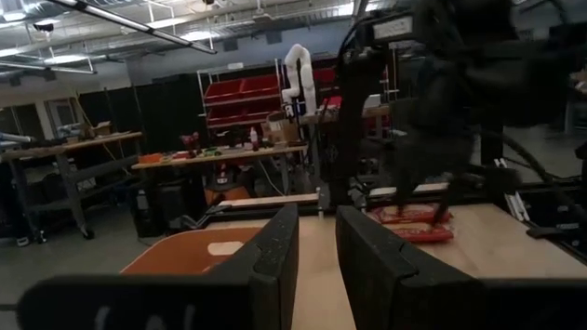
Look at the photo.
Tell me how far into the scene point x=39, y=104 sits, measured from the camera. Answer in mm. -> 4600mm
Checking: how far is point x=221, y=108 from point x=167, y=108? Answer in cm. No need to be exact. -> 118cm
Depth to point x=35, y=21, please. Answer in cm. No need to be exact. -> 406cm
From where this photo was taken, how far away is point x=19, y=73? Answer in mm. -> 4615mm
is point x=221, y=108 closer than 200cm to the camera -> no
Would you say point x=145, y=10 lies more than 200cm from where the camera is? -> yes
